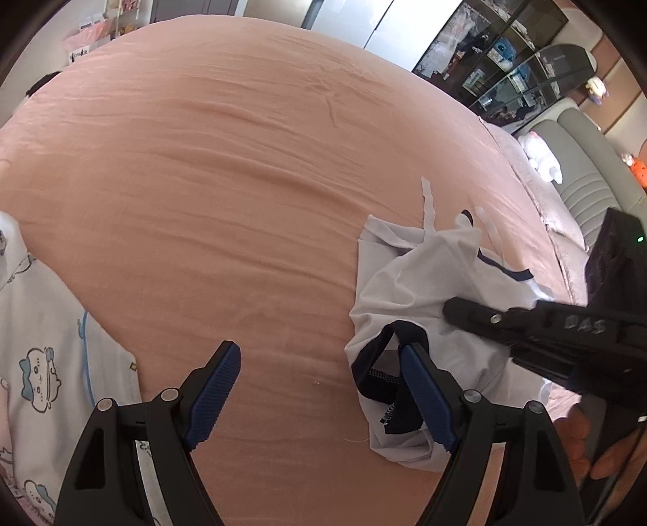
distance from camera to pixel column 275, row 203? Answer in centimeters.
=> 19.8
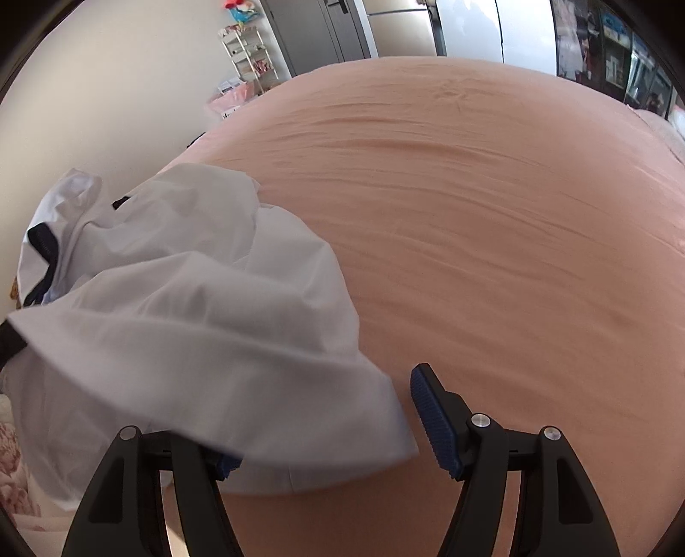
distance from camera to pixel column 405, row 78? Answer in centimeters.
=> 48.7
